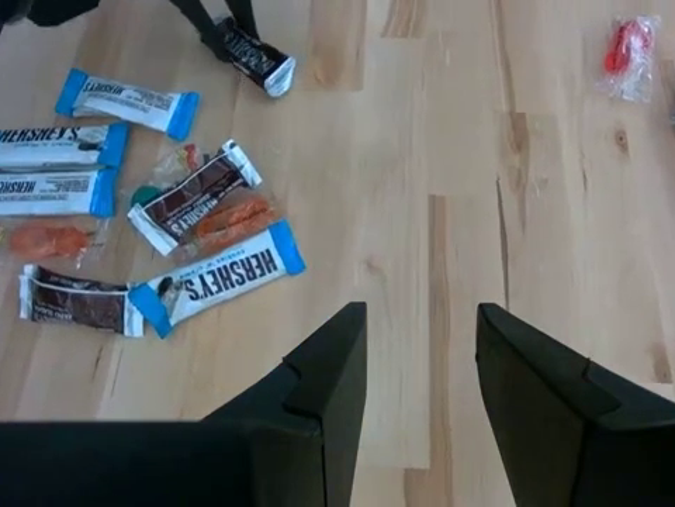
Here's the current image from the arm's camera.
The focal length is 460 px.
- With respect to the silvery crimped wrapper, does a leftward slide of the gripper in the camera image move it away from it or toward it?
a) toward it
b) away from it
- a)
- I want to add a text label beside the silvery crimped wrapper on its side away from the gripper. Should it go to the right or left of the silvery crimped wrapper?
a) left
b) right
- a)
